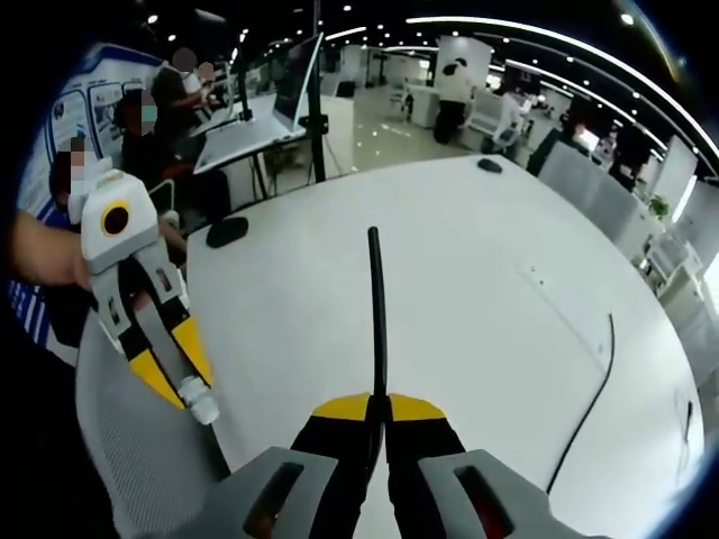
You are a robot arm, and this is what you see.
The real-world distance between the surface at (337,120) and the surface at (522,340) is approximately 1.984m.
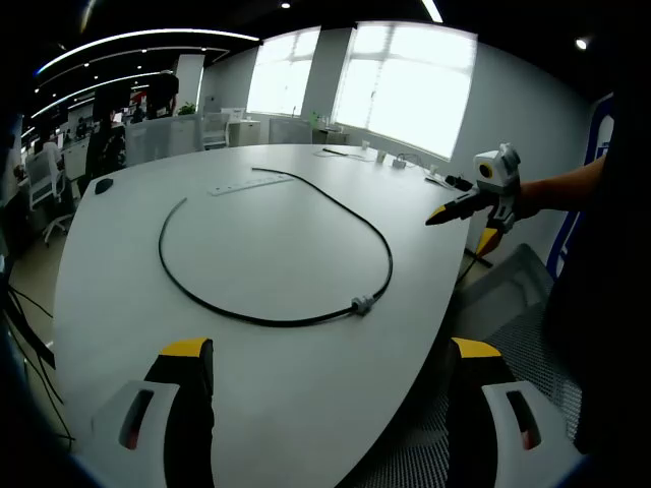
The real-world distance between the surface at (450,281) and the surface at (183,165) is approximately 0.973m.
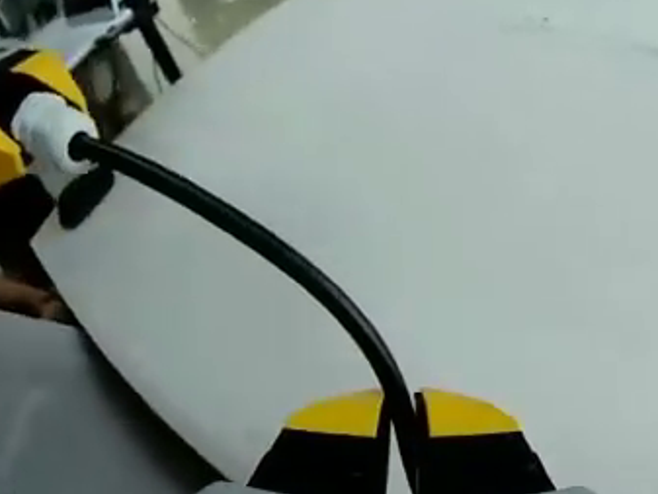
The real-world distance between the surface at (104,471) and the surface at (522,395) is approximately 0.285m.
